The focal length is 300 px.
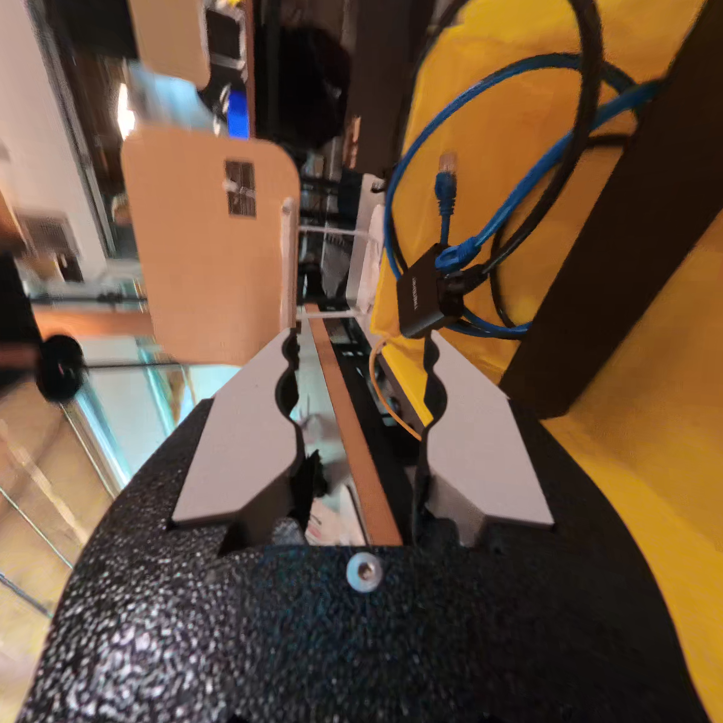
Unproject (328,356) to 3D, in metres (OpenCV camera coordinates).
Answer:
(-0.059, -0.010, 0.553)

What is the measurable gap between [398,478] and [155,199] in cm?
51.5

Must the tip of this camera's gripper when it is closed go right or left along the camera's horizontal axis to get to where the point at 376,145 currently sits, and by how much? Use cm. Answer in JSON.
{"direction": "right", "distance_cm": 2.6}

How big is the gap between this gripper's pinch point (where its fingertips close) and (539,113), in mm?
211

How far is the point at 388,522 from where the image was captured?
0.321m

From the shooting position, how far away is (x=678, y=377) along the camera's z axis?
15.7 centimetres

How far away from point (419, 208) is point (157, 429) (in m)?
5.739

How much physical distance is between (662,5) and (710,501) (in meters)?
0.214

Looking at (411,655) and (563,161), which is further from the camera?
(563,161)

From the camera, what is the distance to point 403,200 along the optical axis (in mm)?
238

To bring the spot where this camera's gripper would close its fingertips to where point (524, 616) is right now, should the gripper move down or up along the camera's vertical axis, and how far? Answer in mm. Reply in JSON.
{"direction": "down", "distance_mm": 53}

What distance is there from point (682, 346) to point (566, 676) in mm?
185

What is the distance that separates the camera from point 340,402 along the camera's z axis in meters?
0.459

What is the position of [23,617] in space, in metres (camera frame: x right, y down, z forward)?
(-3.654, 2.774, 3.284)

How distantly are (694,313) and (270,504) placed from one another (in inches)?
8.27

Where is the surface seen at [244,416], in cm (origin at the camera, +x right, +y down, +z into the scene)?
(-3.3, 1.5, 8.5)

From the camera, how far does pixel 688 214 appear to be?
0.133 meters

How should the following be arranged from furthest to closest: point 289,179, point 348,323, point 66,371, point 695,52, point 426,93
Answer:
1. point 66,371
2. point 348,323
3. point 289,179
4. point 426,93
5. point 695,52

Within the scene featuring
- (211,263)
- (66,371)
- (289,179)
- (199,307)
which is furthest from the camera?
(66,371)

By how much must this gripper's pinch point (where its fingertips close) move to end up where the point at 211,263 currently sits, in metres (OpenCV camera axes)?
(-0.231, -0.135, 0.314)

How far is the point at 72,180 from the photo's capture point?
289.0 cm

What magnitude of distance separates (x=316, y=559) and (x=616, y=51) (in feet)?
0.790

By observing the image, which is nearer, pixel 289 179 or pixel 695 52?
pixel 695 52

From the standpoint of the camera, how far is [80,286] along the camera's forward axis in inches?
132.02

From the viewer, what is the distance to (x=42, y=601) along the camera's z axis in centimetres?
358.2

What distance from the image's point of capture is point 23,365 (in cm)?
56.9
